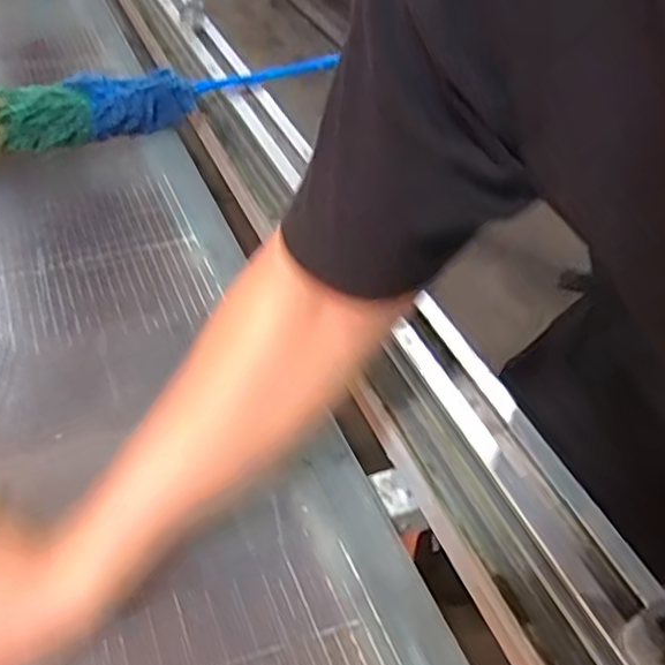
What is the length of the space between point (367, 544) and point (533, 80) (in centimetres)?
32.3

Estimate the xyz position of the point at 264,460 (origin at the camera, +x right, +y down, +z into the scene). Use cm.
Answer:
(-4.2, 7.7, 40.6)

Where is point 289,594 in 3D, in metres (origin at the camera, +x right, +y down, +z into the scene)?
(-0.028, 0.172, 0.440)

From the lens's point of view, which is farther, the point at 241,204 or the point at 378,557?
the point at 241,204

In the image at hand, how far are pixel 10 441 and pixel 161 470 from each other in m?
0.196

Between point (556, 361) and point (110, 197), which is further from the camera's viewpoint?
point (110, 197)

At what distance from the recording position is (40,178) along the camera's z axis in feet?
2.577

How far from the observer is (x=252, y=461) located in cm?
40.2

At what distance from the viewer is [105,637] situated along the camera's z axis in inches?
15.66

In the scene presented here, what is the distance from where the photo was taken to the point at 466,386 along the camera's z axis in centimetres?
57.4

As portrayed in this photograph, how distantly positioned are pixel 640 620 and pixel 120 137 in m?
0.752

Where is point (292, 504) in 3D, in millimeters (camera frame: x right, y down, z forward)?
(-30, 124, 485)

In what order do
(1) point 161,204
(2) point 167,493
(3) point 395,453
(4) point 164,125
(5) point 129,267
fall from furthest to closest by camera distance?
(4) point 164,125 > (1) point 161,204 > (5) point 129,267 > (3) point 395,453 > (2) point 167,493

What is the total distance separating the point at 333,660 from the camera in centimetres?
41.2

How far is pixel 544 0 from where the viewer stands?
0.800 ft

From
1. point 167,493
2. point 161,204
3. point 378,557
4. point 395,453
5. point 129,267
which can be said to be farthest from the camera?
point 161,204

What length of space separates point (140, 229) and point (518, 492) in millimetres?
462

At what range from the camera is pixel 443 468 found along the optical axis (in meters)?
0.525

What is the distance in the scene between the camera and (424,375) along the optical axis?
55.8cm

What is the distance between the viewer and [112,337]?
60.3 cm

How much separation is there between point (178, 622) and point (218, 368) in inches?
6.65

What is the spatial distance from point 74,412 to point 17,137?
42.6 centimetres

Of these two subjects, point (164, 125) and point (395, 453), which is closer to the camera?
point (395, 453)
